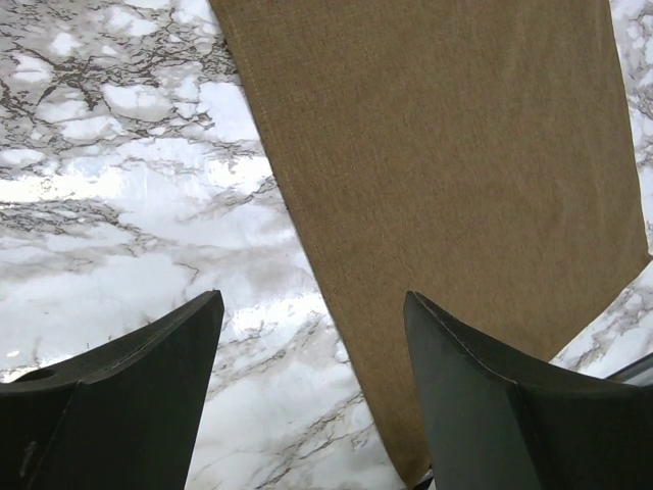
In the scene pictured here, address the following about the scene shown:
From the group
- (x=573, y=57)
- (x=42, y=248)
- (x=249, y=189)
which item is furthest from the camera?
(x=573, y=57)

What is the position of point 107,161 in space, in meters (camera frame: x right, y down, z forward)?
(-0.141, -0.056, 0.251)

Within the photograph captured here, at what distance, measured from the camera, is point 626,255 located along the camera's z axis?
538mm

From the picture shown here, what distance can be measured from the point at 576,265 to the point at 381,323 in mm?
293

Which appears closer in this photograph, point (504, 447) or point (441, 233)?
point (504, 447)

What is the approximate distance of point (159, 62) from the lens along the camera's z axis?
0.854ft

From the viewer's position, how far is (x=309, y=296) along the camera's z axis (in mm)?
325

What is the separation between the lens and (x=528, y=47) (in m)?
0.417

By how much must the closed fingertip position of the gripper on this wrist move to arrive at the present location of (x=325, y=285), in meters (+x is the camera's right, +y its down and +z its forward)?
(0.004, 0.011, 0.182)

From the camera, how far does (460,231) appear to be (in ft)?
1.294

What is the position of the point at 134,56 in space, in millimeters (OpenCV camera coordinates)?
(-125, -124, 254)

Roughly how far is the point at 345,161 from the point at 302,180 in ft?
0.137

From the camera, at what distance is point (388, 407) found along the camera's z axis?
37.2 cm

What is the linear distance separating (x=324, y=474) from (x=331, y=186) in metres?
0.249

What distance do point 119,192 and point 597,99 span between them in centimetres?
53.3

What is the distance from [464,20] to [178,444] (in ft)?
1.366

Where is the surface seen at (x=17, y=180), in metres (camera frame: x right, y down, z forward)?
(-0.182, -0.041, 0.231)

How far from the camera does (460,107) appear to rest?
15.01 inches

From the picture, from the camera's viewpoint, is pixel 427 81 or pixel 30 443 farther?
pixel 427 81

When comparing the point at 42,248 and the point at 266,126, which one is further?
the point at 266,126

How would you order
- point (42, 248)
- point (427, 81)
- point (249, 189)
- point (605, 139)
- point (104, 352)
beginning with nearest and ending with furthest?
point (104, 352) → point (42, 248) → point (249, 189) → point (427, 81) → point (605, 139)

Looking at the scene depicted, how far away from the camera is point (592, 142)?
1.579 feet

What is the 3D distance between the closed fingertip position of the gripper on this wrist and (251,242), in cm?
16.0

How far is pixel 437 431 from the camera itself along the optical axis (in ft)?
0.357

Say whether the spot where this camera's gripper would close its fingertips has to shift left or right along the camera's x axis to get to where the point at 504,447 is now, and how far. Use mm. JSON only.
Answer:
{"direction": "right", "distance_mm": 36}

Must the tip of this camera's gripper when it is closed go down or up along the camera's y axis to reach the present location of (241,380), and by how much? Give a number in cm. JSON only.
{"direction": "down", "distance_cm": 8.1}
